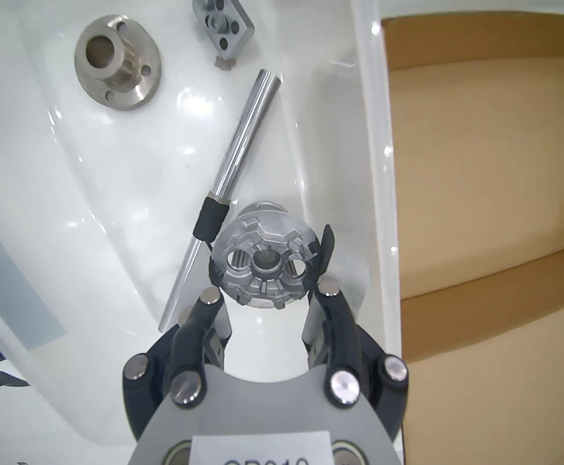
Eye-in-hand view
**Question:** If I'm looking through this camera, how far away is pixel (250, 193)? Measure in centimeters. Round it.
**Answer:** 17 cm

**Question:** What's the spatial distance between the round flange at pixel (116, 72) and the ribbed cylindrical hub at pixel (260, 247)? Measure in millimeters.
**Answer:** 141 mm

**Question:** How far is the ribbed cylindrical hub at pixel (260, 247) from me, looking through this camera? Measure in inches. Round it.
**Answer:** 4 in

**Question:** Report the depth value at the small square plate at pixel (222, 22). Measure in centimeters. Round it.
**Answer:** 12 cm

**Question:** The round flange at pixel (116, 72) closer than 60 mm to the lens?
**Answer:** no

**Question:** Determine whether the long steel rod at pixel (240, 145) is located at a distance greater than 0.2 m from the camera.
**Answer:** no

